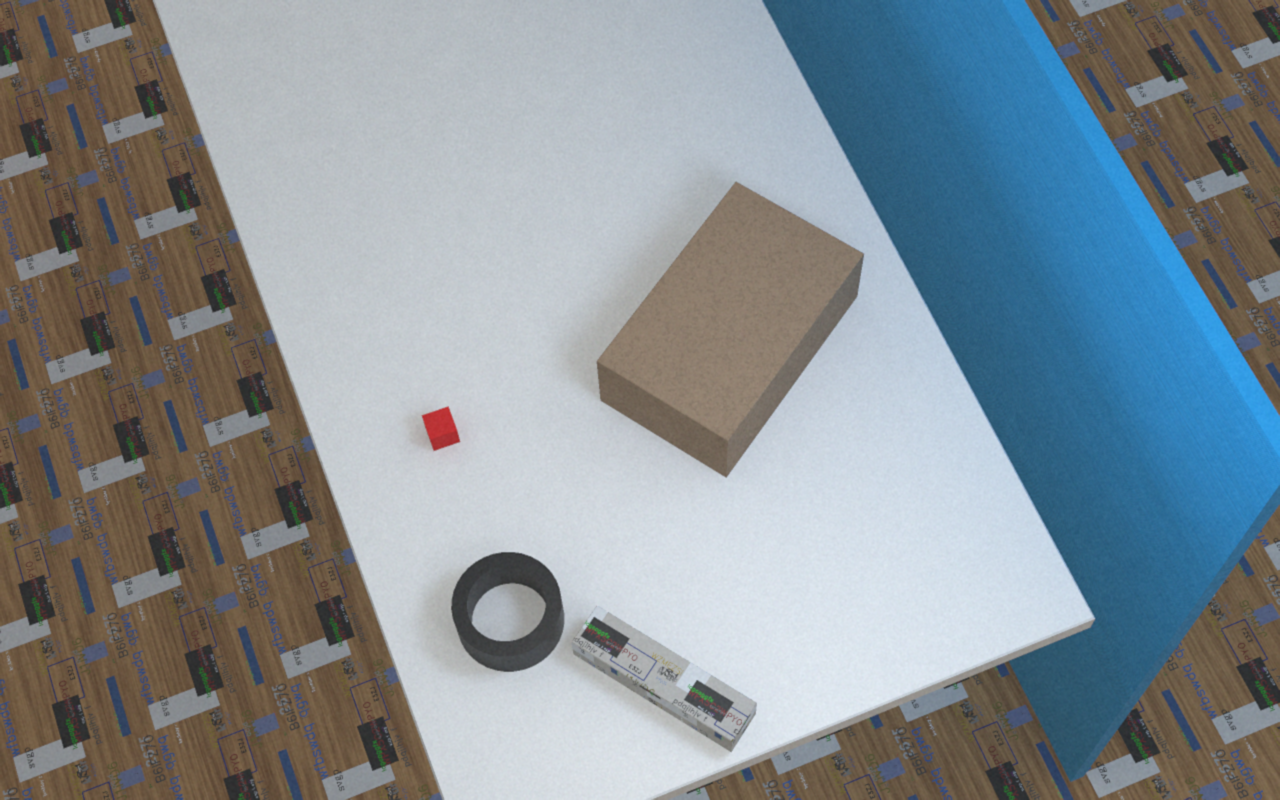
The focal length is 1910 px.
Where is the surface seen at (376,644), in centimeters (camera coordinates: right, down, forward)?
(-37.1, 34.4, 269.1)

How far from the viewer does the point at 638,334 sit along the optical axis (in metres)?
1.912

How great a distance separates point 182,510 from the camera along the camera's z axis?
278.8 centimetres

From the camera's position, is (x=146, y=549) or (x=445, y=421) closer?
(x=445, y=421)

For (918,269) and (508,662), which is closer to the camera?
(508,662)

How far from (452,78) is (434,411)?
432 millimetres

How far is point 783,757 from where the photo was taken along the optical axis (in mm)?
2607

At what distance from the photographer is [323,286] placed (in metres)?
2.051

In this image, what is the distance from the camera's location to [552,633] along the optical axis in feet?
6.003

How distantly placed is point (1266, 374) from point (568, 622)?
1.411 metres

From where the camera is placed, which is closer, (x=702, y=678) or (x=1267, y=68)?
(x=702, y=678)

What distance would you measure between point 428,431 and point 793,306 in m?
0.391

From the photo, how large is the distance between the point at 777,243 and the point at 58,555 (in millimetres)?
1328

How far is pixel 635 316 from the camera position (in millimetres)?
1921

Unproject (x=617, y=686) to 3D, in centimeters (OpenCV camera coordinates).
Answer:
(-2.2, 27.7, 185.0)

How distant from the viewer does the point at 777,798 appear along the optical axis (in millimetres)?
2583

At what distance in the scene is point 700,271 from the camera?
76.43 inches

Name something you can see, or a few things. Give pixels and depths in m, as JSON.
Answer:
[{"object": "box", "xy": [729, 328], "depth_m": 1.912}]
